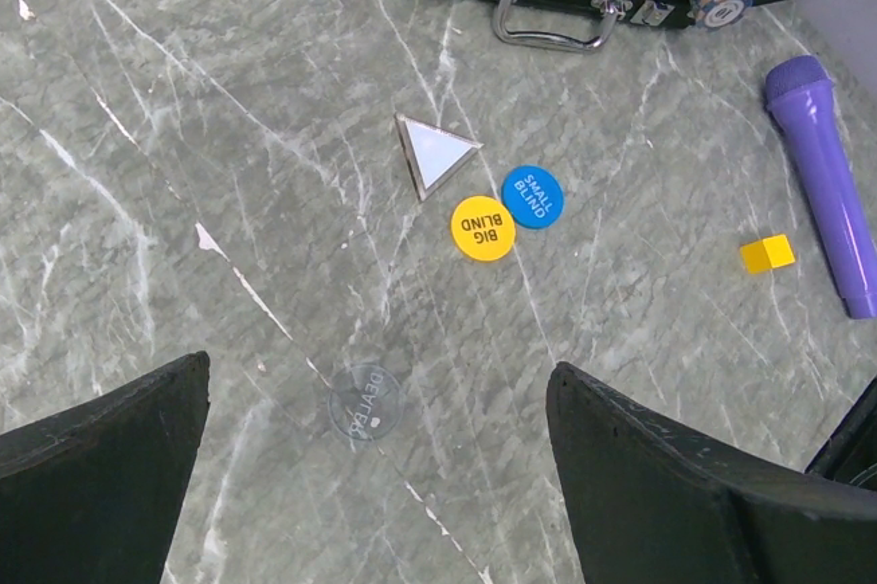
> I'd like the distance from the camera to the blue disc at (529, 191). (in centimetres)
44.3cm
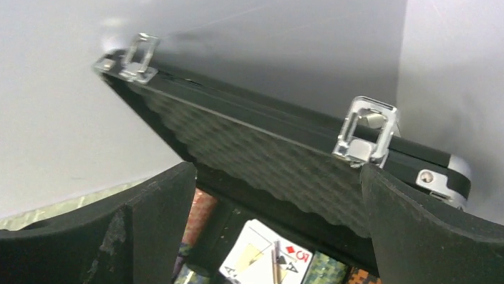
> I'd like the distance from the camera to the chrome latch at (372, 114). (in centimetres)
18.1cm
